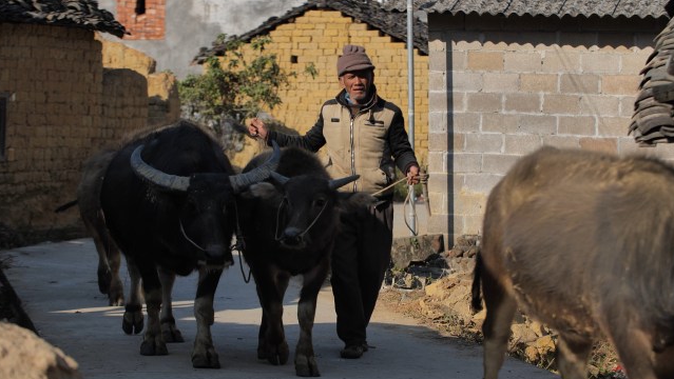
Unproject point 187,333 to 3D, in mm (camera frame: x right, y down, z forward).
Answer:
(-1174, 1129, 9777)

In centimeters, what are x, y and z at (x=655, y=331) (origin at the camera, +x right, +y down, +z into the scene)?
(150, 67, 588)

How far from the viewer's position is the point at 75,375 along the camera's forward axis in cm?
538

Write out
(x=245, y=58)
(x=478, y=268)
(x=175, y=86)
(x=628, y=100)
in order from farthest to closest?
(x=245, y=58) → (x=175, y=86) → (x=628, y=100) → (x=478, y=268)

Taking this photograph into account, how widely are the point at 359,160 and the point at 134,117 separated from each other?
32.7ft

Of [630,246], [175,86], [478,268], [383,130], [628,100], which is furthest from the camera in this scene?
[175,86]

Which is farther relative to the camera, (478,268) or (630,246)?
(478,268)

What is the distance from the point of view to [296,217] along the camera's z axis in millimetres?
8173

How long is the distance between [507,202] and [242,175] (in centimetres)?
204

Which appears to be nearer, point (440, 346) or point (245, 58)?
point (440, 346)

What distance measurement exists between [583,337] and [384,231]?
9.28ft

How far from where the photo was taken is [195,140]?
359 inches

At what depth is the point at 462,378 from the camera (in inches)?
329

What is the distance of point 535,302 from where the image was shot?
6.83 metres

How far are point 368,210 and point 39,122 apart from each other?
9.04 metres

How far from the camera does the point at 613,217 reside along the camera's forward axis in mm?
6298

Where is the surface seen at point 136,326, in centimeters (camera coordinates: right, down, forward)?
(-155, 107, 967)

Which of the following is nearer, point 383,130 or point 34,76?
point 383,130

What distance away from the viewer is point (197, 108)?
2707 centimetres

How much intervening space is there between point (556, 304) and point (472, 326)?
422 centimetres

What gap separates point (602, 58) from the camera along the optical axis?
15.1m

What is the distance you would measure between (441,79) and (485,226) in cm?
812

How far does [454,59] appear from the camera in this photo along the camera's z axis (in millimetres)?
15401
